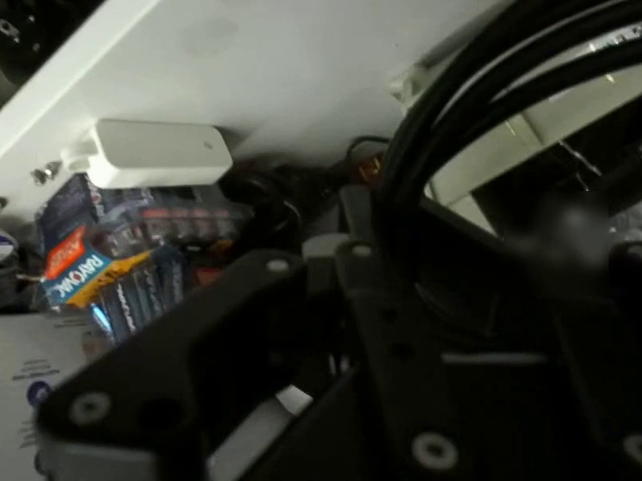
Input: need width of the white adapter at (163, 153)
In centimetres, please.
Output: 3.0
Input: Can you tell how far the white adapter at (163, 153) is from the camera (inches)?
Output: 10.5
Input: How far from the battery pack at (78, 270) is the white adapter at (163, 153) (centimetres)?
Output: 6.6
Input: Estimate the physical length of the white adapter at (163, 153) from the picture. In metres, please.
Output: 0.078
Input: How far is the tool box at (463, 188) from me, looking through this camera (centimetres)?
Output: 27.0
